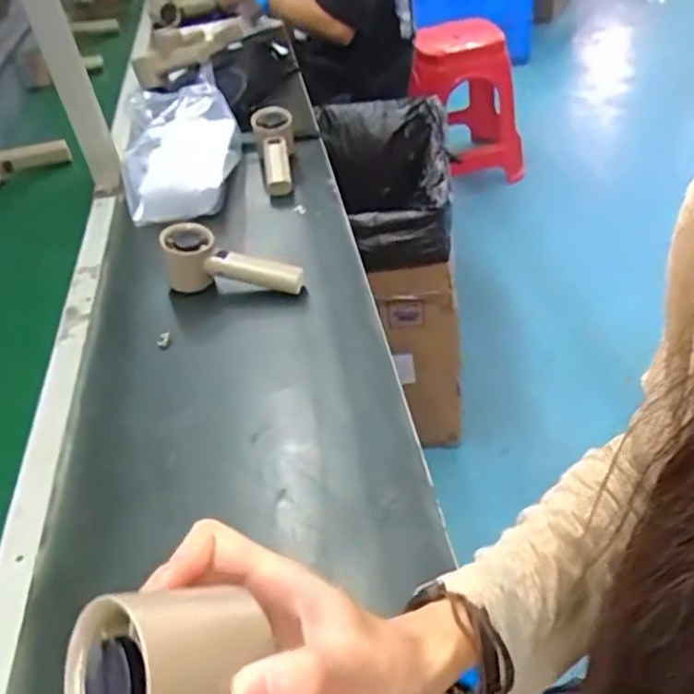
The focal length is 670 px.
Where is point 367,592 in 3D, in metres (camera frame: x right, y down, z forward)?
(0.015, 0.173, 0.476)

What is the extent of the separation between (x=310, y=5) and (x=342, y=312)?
89.1cm

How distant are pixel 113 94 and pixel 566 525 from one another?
4.361 feet

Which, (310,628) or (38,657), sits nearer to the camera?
(310,628)

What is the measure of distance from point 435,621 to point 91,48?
1492 millimetres

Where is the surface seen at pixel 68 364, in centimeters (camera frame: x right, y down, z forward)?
(-28.5, 1.8, 69.1)

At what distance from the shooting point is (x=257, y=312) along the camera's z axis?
2.383ft

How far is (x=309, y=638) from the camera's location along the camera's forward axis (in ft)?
0.885

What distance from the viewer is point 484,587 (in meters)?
0.340

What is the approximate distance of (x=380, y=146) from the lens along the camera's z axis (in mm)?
1456

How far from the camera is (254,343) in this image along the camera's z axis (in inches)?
27.00

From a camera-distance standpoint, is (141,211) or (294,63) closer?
(141,211)

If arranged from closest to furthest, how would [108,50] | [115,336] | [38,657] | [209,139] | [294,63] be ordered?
[38,657] → [115,336] → [209,139] → [294,63] → [108,50]

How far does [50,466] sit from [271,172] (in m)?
0.482

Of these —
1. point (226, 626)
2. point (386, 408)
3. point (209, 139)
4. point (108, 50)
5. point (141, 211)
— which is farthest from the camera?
point (108, 50)

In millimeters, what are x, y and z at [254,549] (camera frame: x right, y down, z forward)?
(-40, 86, 287)

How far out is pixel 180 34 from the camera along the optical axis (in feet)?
4.594

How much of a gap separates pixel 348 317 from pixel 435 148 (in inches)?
26.24

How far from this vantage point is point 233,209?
34.68 inches

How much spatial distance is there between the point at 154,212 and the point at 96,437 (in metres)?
0.353

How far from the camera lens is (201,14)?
151.6 centimetres

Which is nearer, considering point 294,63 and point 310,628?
point 310,628

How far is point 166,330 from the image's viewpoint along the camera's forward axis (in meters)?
0.705
